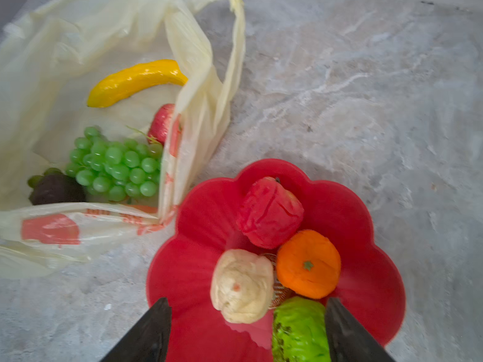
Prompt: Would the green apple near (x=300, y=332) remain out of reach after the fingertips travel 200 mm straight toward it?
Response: No.

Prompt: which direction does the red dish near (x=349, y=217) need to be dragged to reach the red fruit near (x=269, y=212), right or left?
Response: left

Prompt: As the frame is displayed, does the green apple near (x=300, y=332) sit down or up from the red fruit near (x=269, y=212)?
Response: down

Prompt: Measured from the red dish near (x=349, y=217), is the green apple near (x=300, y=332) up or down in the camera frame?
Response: down

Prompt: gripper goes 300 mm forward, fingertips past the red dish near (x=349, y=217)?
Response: Yes.

